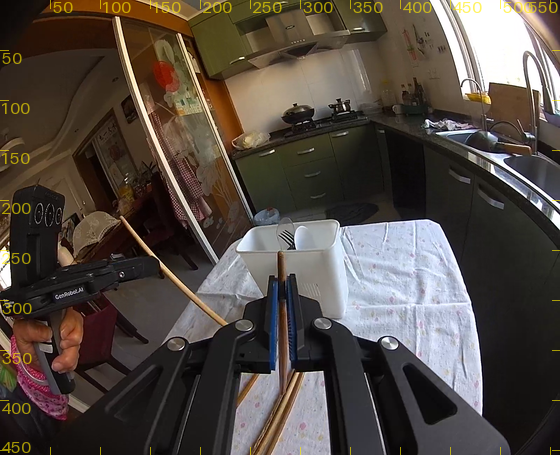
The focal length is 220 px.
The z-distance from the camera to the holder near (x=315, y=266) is 264 millimeters.
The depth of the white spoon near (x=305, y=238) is 301 millimeters.
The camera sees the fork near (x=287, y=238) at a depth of 316 millimeters.
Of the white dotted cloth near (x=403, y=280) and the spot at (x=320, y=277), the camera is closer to the spot at (x=320, y=277).
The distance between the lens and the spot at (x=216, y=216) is 1509 millimeters.
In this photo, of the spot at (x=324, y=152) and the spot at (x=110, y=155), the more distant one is the spot at (x=110, y=155).
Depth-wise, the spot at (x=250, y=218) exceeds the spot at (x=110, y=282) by 1940 millimeters.
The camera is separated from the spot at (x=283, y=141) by 1725 millimeters.
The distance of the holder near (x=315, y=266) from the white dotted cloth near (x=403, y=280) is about 201 millimeters.
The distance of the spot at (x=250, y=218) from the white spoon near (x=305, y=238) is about 1803 millimeters.
